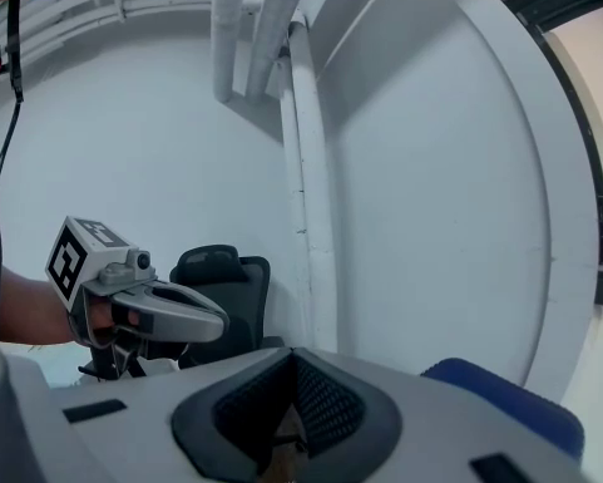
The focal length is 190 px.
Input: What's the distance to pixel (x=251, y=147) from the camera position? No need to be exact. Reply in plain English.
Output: It's 1083mm away.
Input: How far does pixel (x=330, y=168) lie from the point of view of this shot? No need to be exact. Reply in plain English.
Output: Roughly 920mm.
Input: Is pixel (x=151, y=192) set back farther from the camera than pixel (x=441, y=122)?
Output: yes
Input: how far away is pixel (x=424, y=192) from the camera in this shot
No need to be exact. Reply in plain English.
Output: 469mm, roughly.
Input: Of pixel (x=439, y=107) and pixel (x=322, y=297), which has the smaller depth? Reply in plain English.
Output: Looks like pixel (x=439, y=107).
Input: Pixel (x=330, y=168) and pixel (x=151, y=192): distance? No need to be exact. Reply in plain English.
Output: Straight line: 972mm.
